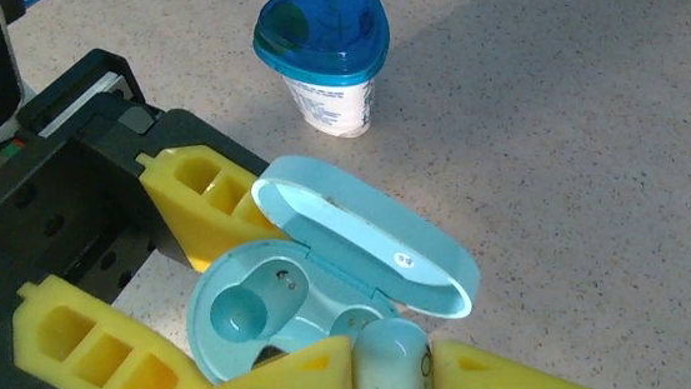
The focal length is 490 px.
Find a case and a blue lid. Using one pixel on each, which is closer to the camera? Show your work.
Case: at (255, 309), depth ~ 12.2 cm
Blue lid: at (323, 46), depth ~ 33.9 cm
Depths: 12.2 < 33.9
Answer: case
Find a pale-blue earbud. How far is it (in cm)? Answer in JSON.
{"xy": [394, 374], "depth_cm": 8.4}
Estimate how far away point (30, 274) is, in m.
0.114
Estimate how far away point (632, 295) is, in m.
0.347
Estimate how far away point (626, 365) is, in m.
0.325
